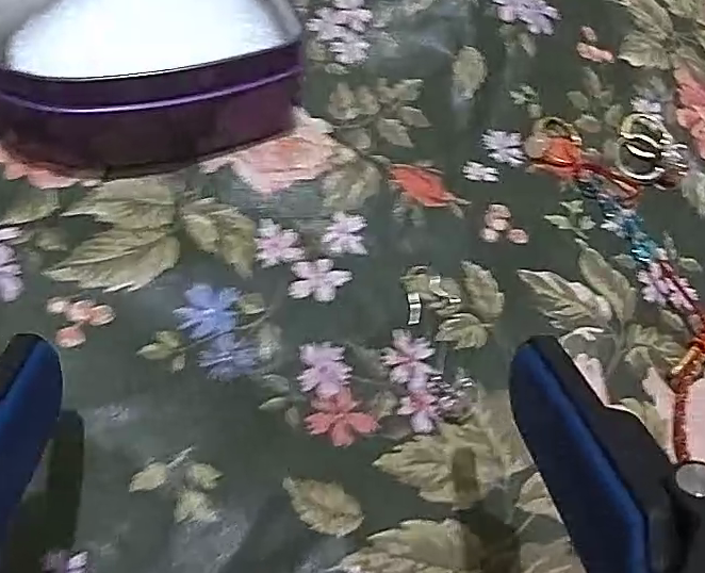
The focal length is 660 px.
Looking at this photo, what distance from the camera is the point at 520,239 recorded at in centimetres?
19.5

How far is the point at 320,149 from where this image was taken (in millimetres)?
196

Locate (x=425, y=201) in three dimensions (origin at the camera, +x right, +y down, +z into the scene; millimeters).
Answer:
(22, -25, 194)

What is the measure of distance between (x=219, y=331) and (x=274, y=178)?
2.06 inches

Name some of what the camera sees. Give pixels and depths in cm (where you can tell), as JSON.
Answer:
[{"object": "floral bedspread", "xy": [390, 18], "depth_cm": 22.3}, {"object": "purple heart-shaped tin", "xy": [140, 55]}]

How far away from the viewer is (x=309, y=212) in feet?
0.607

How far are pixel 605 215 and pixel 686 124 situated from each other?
0.240ft

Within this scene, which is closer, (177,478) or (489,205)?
(177,478)

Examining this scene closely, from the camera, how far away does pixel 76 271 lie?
0.514 feet

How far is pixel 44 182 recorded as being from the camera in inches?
6.87

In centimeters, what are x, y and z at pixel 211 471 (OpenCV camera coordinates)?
(-3.0, 4.1, 13.8)

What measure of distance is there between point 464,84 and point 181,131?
102mm

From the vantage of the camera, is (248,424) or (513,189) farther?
(513,189)

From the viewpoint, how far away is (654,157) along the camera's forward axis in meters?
0.231

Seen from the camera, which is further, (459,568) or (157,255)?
(157,255)

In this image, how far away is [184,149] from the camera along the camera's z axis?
18.2 cm

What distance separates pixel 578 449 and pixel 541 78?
17.6cm

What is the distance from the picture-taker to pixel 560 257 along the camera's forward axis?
19.7 cm
